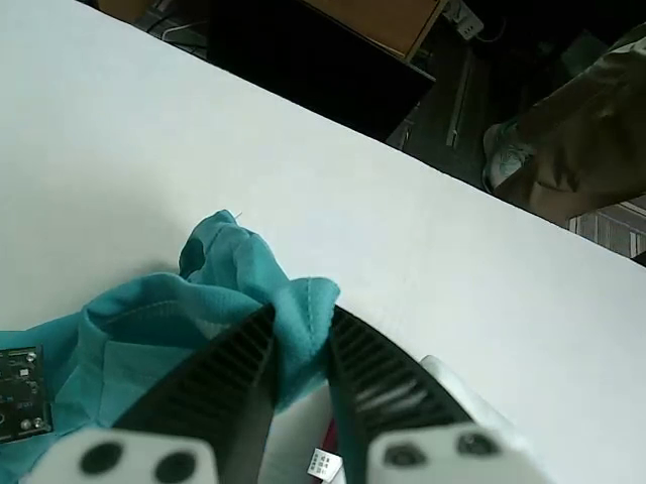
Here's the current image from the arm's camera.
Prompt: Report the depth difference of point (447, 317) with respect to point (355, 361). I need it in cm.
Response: 29.0 centimetres

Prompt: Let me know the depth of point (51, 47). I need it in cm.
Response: 38.8 centimetres

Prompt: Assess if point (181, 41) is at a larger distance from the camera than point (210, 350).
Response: Yes

